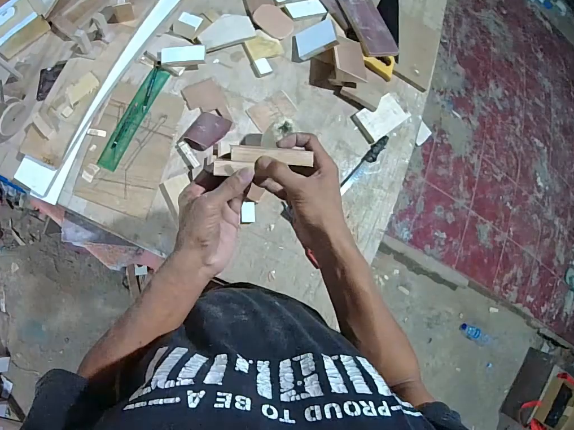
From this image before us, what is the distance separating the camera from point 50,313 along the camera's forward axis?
1.239m

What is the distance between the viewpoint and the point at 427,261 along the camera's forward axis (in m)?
1.488

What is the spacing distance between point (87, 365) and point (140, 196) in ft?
1.369

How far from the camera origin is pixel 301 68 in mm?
783

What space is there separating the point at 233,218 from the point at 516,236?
1829mm

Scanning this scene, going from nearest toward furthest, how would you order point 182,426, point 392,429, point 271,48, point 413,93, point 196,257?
1. point 182,426
2. point 392,429
3. point 196,257
4. point 271,48
5. point 413,93

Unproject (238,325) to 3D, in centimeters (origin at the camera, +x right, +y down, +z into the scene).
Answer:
(-5.2, 12.4, 37.4)

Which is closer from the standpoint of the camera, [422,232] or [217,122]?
[217,122]

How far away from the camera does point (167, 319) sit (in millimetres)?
357

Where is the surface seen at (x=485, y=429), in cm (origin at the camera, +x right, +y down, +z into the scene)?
(138.6, 132.4, 168.2)

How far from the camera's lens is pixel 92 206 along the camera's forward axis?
656 mm

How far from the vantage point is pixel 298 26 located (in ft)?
2.693

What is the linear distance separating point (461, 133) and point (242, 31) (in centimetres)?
130.0

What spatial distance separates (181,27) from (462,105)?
1467 mm

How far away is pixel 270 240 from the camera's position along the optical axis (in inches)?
29.09

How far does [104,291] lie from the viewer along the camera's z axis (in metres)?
1.317

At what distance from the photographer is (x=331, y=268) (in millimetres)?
402

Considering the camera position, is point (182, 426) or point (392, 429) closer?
point (182, 426)

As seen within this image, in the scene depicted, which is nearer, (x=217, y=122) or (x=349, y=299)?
(x=349, y=299)

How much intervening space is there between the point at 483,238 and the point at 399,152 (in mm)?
1088

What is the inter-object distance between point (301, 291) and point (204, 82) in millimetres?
516

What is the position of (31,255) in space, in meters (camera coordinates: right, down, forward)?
(-1.137, 0.161, 1.246)

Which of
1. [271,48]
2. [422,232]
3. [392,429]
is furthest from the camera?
[422,232]
